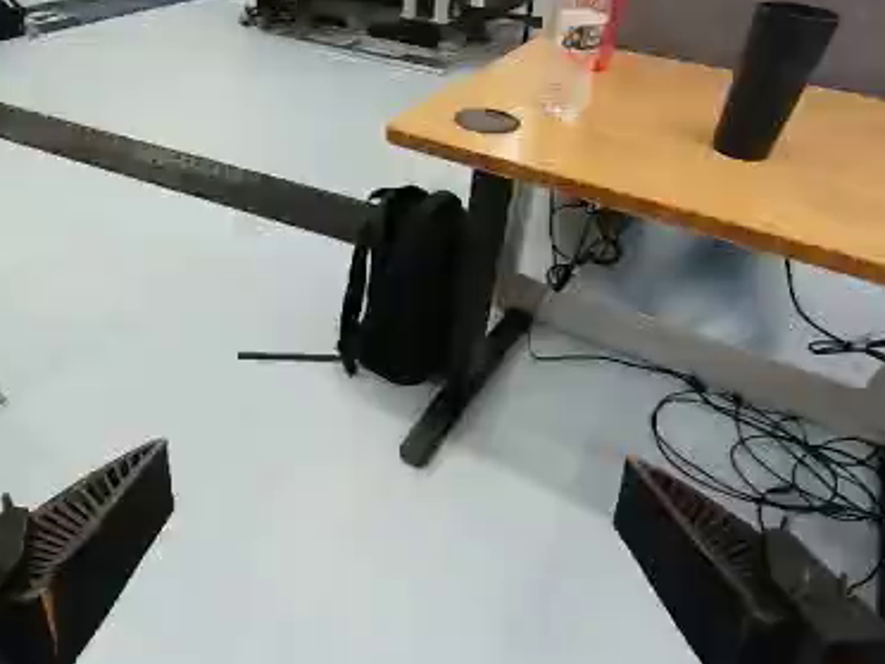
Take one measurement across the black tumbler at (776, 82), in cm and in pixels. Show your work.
Actual size: about 8.0 cm
Endpoints: (736, 69), (801, 91)
Size in the image = sqrt((801 - 736)^2 + (91 - 69)^2) = 69 px
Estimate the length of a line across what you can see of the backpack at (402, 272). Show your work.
Actual size: about 44.3 cm
Endpoints: (389, 378), (414, 187)
Size in the image = sqrt((414 - 389)^2 + (378 - 187)^2) = 193 px
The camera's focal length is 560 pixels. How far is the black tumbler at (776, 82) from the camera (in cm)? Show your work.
Depth = focal length * actual size / size in the image = 560 * 8.0 / 69 = 64.9 cm
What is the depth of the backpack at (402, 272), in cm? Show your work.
Depth = focal length * actual size / size in the image = 560 * 44.3 / 193 = 128.5 cm
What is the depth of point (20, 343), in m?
1.422
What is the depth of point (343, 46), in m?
3.383
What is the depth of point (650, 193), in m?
0.669
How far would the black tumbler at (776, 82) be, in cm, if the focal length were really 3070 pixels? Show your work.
Depth = focal length * actual size / size in the image = 3070 * 8.0 / 69 = 355.9 cm
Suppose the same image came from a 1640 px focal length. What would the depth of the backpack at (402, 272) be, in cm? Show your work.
Depth = focal length * actual size / size in the image = 1640 * 44.3 / 193 = 376.4 cm
